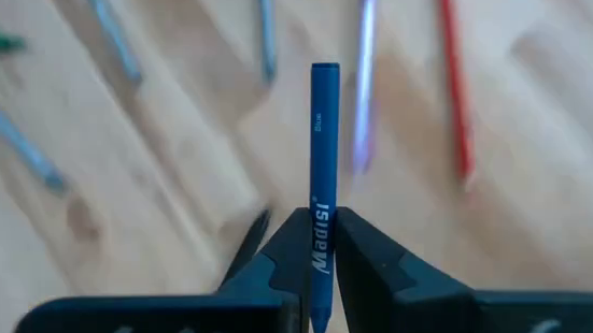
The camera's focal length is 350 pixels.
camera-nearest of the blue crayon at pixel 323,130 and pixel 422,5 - The blue crayon at pixel 323,130.
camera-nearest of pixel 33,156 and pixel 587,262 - Pixel 587,262.
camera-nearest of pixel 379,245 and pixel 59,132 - Pixel 379,245.
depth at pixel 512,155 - 209 mm.
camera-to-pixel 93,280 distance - 225 mm.
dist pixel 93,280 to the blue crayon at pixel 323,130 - 210 mm.
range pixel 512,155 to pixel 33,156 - 310 mm.
